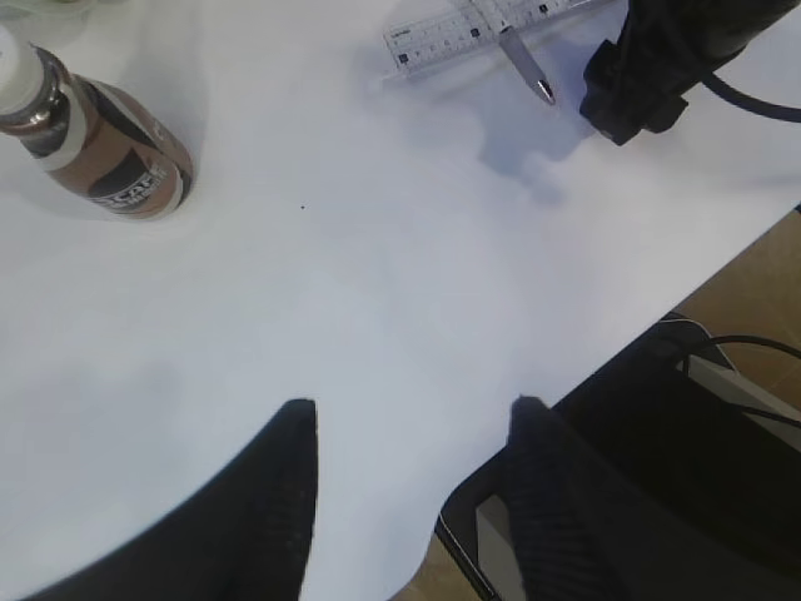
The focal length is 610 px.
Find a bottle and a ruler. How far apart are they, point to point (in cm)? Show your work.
Bottle: at (98, 143), depth ≈ 28.0 cm
Ruler: at (421, 44), depth ≈ 39.8 cm
Offset in the image plane ≈ 17.4 cm
Depth offset = 39.8 − 28.0 = 11.8 cm
Straight-line distance = √(offset in the image plane² + depth offset²) = √(17.4² + 11.8²) = 21.0 cm
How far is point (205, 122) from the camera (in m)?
0.389
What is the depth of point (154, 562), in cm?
6.7
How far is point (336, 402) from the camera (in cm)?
37.4
